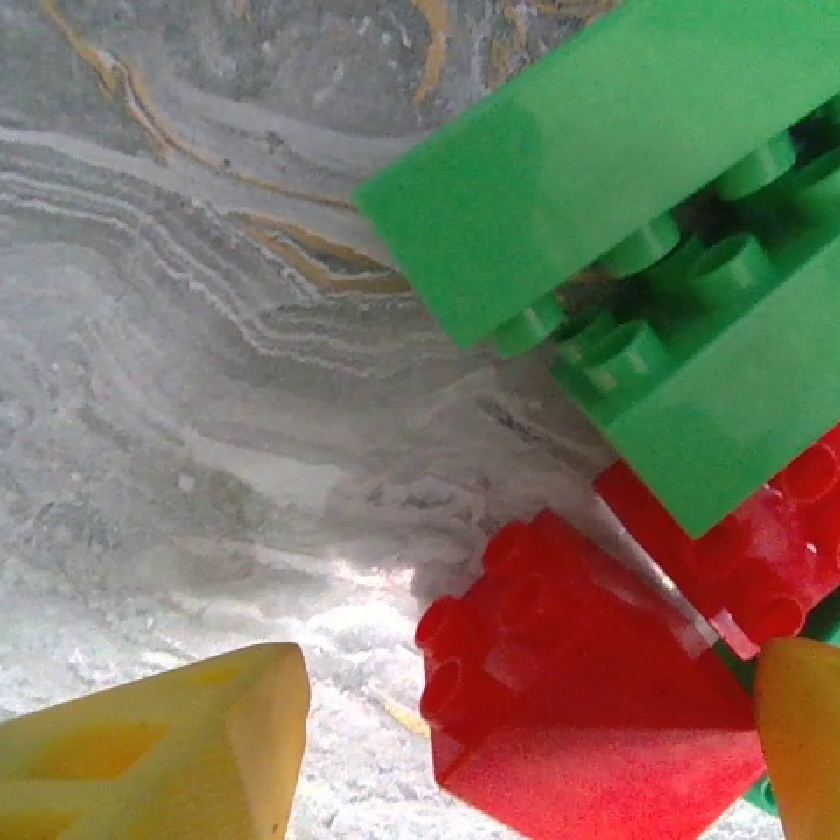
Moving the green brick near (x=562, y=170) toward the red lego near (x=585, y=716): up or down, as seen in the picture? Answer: down
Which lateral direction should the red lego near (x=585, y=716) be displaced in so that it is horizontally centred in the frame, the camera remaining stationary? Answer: left
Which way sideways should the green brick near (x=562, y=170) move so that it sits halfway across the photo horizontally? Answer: left
